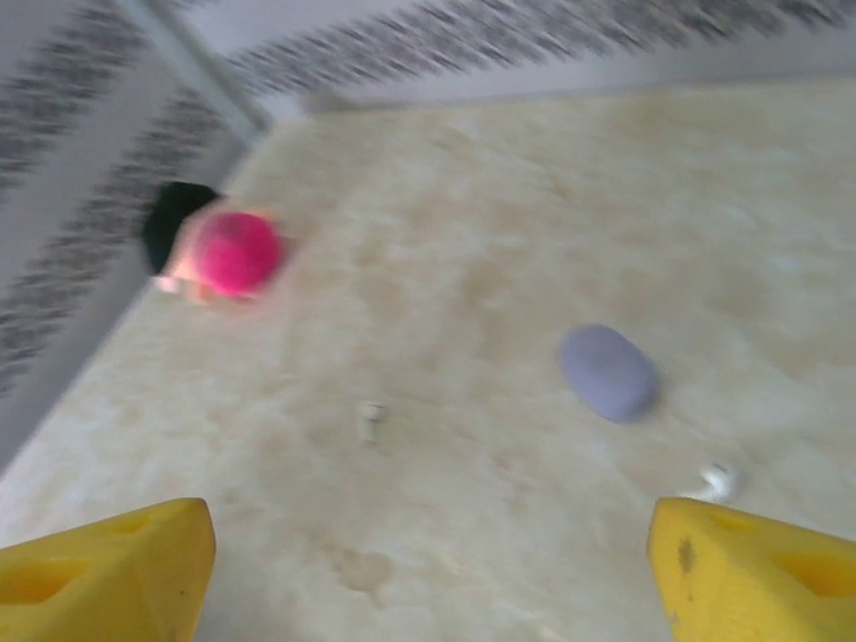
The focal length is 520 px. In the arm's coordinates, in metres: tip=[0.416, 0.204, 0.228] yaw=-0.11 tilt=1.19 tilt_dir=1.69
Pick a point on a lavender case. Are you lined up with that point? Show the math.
Lavender case: pixel (609, 371)
Going straight down, the gripper lands: below the picture
Gap right in the picture: about 0.012 m
Gap up in the picture: about 0.129 m
Picture right, in the arm's axes = (cos(yaw), sin(yaw)) = (cos(-0.11), sin(-0.11)) = (0.994, -0.110)
Picture up, in the arm's axes = (-sin(yaw), cos(yaw)) = (0.110, 0.994)
Move = gap right * picture right + gap up * picture up = 0.012 * (0.994, -0.110) + 0.129 * (0.110, 0.994) = (0.026, 0.127) m
New position = tip + move = (0.416, 0.204) + (0.026, 0.127) = (0.442, 0.331) m
Distance to move = sqrt(0.026^2 + 0.127^2) = 0.130 m
Lined up (within 0.02 m)? 0.130 >= 0.02, so no
